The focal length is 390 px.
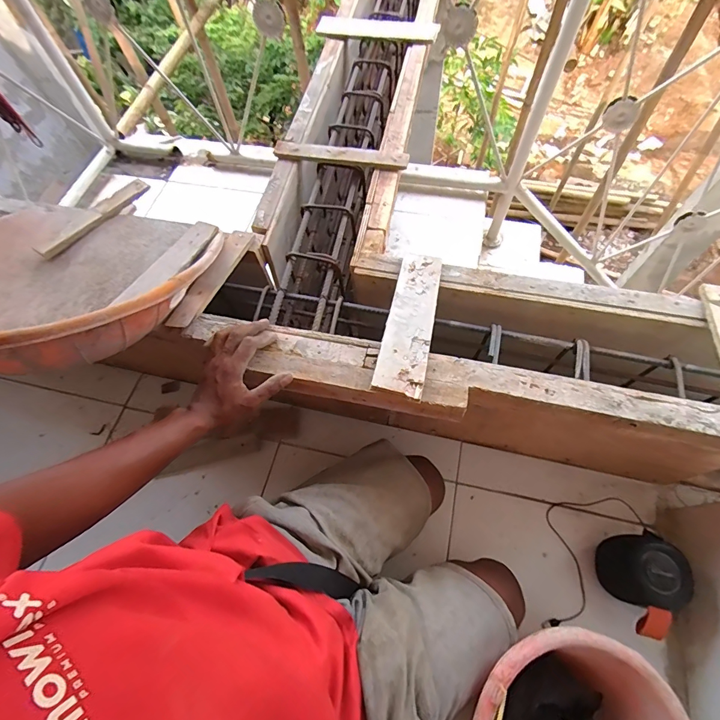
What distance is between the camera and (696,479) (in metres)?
0.74

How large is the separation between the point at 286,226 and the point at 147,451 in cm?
55.2

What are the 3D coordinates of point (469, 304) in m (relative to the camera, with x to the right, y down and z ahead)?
(0.195, -0.099, 0.696)

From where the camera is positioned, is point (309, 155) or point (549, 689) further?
point (309, 155)

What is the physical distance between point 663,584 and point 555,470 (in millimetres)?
246

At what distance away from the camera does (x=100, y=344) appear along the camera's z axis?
0.52 meters

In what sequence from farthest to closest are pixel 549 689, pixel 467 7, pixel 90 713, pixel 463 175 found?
pixel 463 175 → pixel 467 7 → pixel 549 689 → pixel 90 713

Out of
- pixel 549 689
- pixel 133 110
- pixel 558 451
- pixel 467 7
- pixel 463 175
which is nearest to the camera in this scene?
pixel 549 689

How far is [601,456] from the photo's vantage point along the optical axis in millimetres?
763

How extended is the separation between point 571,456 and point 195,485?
31.54 inches

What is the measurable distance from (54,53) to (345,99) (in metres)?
1.16

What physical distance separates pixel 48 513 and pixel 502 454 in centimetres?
76.7

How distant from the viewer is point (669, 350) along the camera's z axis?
63.8 centimetres

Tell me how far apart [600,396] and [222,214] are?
152.0 cm

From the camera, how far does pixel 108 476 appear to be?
435 mm

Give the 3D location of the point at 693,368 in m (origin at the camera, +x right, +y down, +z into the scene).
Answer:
(0.530, 0.013, 0.618)

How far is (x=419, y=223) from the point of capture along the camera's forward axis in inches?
52.37

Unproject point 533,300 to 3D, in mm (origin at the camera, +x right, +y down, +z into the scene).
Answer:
(295, -101, 659)

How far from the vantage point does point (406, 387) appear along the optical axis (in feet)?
1.78

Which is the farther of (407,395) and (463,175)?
(463,175)

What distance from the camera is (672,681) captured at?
2.200 ft

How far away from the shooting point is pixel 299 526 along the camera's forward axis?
548mm

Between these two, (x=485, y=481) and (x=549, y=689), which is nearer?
(x=549, y=689)
